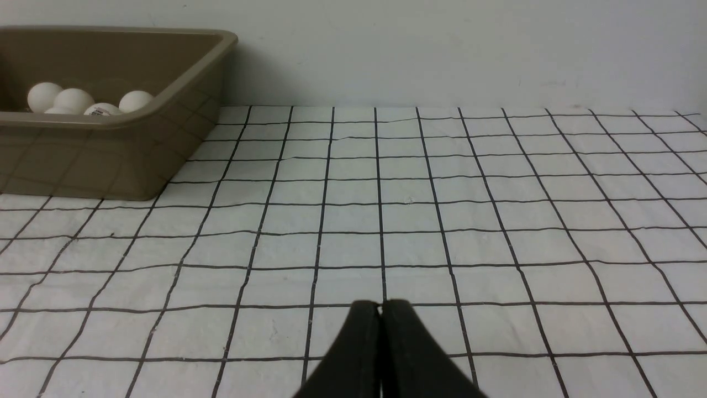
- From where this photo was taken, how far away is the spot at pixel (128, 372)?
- 288 mm
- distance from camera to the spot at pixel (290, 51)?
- 552 mm
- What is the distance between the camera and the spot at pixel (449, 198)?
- 427 mm
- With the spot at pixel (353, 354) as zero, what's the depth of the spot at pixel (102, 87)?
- 479 mm
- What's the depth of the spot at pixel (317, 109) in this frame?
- 582 mm
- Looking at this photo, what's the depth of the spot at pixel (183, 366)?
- 291 mm
